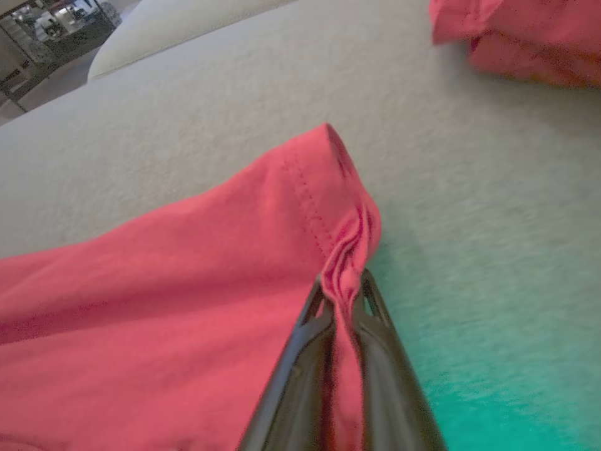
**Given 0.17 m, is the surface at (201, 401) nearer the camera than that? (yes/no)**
Yes.

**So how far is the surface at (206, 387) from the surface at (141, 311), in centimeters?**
4.1 cm.

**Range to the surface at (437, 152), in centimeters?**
13.1 cm.

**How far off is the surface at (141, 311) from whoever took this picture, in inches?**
4.5 in.

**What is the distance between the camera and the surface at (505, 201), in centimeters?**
10.6 cm.

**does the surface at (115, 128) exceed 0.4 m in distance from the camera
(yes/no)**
No.

